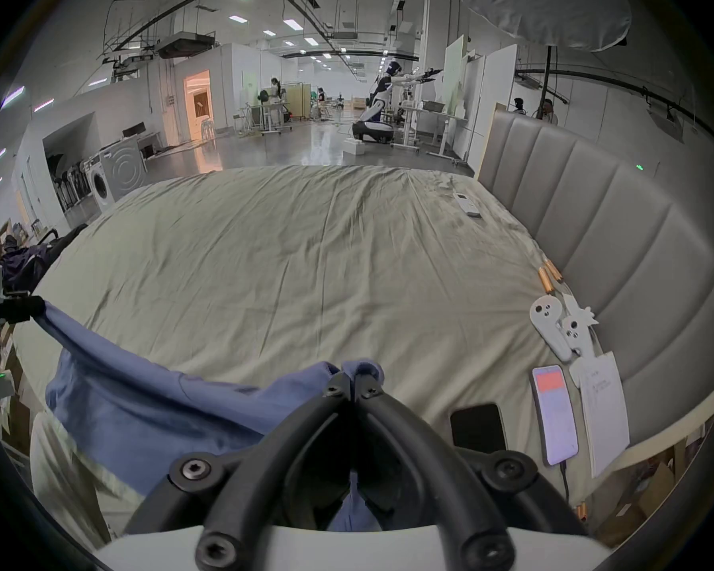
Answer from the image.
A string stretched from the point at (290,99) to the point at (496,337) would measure 7.750 m.
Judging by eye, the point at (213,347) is 0.282 m from the camera.
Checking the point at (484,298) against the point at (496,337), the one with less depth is the point at (496,337).
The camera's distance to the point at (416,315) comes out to 0.347 m.
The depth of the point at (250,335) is 0.306 m.
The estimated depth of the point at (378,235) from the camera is 0.493 m.
